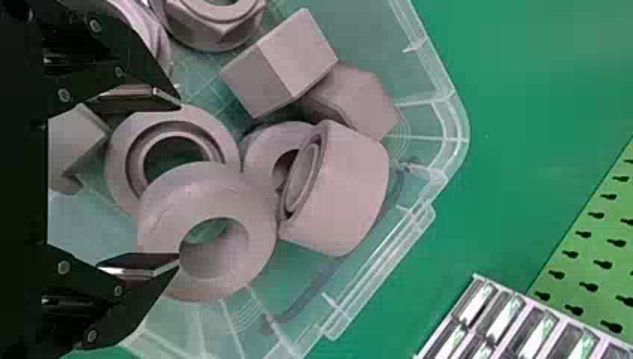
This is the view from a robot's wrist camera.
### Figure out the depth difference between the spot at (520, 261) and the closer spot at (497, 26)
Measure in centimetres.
10 centimeters

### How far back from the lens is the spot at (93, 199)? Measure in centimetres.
27 centimeters

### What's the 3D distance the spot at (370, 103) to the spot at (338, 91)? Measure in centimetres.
3 centimeters

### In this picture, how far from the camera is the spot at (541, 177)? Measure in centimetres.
57 centimeters

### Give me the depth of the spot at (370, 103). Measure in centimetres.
27 centimeters

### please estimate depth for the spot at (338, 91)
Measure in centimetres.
27 centimeters

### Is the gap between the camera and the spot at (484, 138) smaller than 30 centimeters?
no

